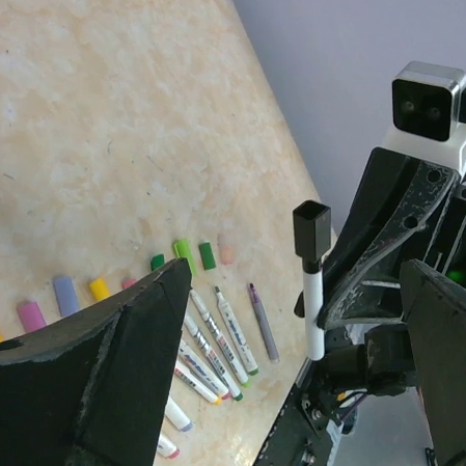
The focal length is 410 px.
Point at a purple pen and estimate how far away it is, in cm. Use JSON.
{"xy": [257, 304], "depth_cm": 51.4}
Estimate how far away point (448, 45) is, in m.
0.678
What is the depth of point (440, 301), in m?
0.106
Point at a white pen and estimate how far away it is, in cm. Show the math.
Location: (231, 323)
Edge pixels: (215, 286), (254, 373)
Apparent size = sqrt((254 - 215)^2 + (373 - 286)^2) = 95 px
Actual size: about 11.0 cm
Depth = focal length * actual size / apparent size = 410 * 11.0 / 95 = 47.5 cm
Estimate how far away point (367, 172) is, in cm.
26.2
